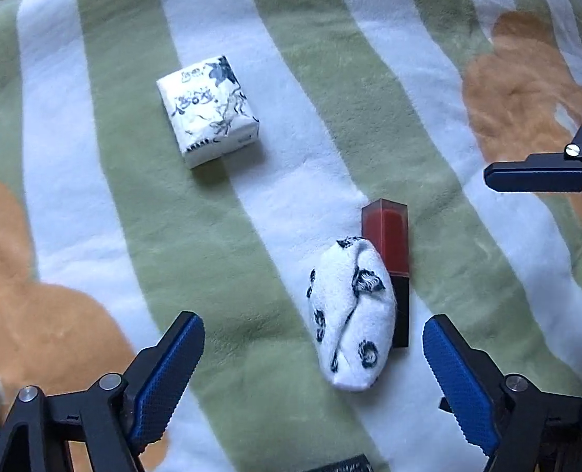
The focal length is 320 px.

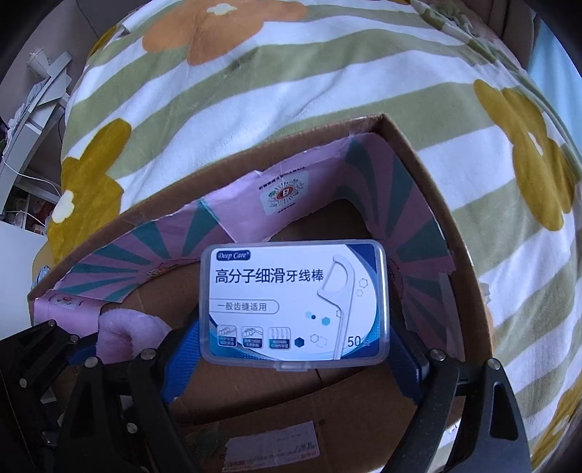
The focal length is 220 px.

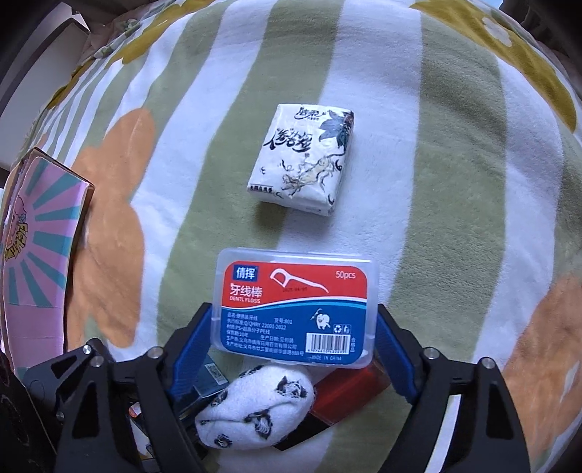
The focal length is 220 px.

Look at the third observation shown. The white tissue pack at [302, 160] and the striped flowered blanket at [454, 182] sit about 9.8 cm from each other.
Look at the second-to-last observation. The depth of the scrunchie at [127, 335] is 10.9 cm.
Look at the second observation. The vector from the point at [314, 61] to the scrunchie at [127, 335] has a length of 32.9 cm.
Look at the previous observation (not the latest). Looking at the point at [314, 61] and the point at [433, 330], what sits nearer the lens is the point at [433, 330].
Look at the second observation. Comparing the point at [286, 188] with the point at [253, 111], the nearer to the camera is the point at [286, 188].
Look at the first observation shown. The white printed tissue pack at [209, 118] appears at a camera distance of 16.9 cm.
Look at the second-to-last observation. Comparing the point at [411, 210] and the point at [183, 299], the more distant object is the point at [183, 299].
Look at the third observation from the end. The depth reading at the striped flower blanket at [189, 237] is 17.3 cm.
